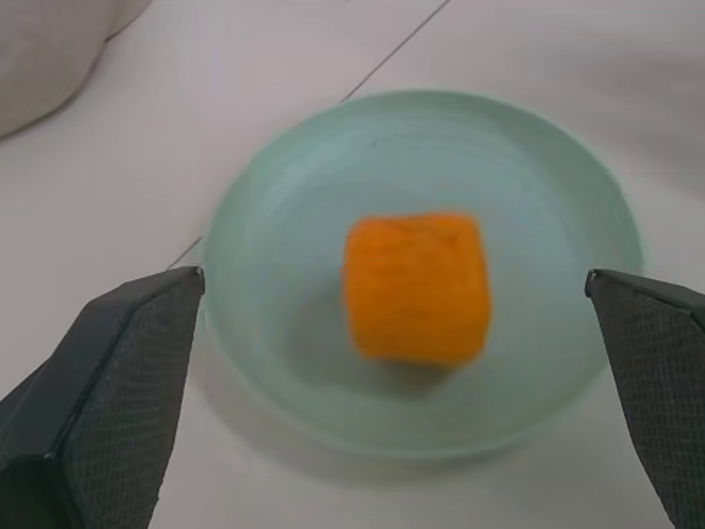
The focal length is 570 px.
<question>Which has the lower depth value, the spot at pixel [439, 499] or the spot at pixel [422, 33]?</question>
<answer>spot at pixel [439, 499]</answer>
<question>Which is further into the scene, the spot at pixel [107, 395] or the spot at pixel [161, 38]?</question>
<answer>spot at pixel [161, 38]</answer>
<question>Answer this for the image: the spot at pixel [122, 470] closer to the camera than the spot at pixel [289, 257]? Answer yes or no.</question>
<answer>yes</answer>
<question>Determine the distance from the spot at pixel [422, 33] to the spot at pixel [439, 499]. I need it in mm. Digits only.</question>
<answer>280</answer>
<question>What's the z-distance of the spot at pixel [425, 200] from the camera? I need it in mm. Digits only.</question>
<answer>282</answer>
